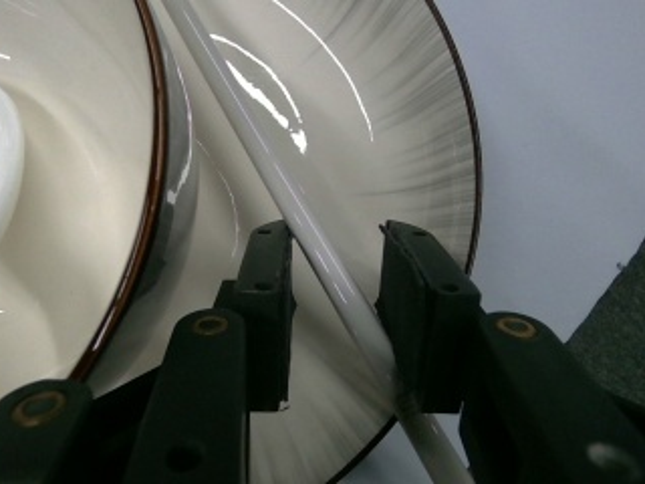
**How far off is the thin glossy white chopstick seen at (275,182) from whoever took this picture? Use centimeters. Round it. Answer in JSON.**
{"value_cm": 10}

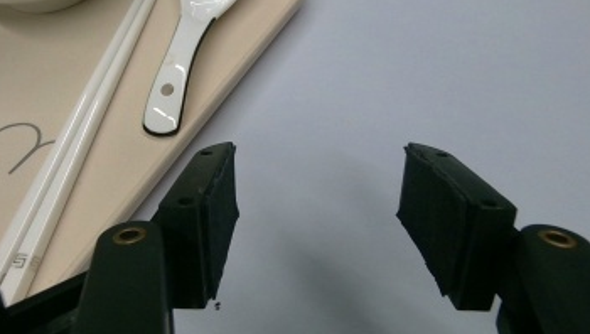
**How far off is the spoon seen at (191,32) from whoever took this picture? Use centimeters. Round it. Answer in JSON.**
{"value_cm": 18}

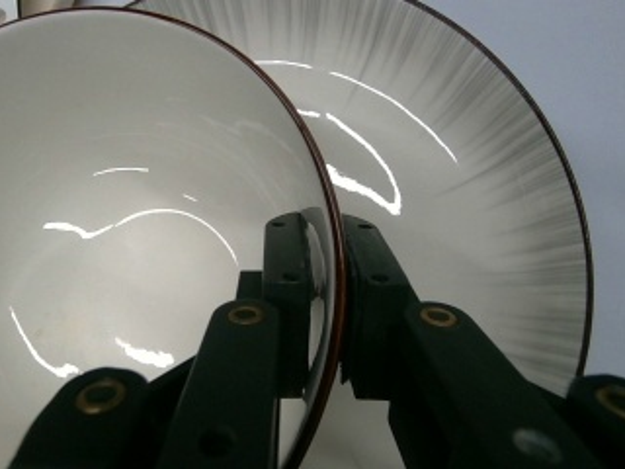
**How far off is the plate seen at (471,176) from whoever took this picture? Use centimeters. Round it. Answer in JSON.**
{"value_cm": 13}

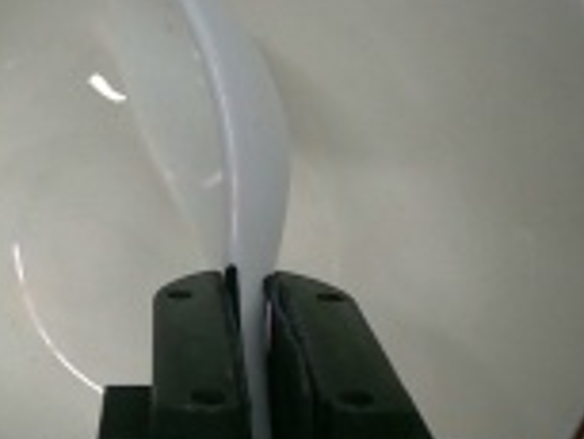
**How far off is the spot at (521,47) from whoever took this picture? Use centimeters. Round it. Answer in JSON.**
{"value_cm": 13}

